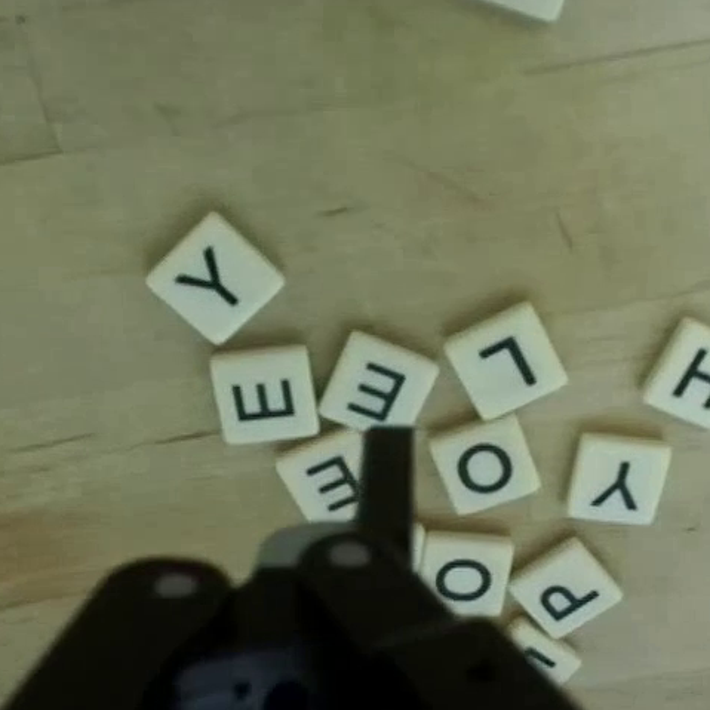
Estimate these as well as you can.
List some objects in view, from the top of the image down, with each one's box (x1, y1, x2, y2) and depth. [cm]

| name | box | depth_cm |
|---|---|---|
| white letter tile | [147, 212, 285, 344] | 20.2 |
| white letter tile | [445, 304, 568, 419] | 21.0 |
| white letter tile | [320, 332, 439, 430] | 21.2 |
| white letter tile | [210, 345, 319, 445] | 21.2 |
| white letter tile | [430, 417, 541, 516] | 22.0 |
| white letter tile | [276, 430, 363, 522] | 22.0 |
| white letter tile | [566, 433, 671, 525] | 22.5 |
| white letter tile | [511, 538, 623, 639] | 23.4 |

